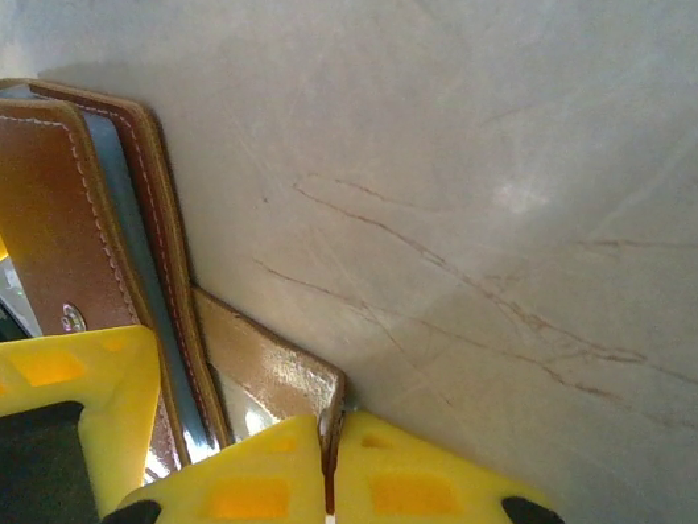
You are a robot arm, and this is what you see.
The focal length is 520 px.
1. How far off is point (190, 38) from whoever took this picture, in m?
Around 0.079 m.
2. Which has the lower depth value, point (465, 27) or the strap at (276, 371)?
Looks like point (465, 27).
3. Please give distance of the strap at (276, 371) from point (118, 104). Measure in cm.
Around 6.0 cm.
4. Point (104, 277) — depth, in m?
Somewhere near 0.108 m.
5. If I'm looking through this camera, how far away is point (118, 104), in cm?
I'd say 9.5 cm.
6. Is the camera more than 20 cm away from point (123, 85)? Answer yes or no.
no
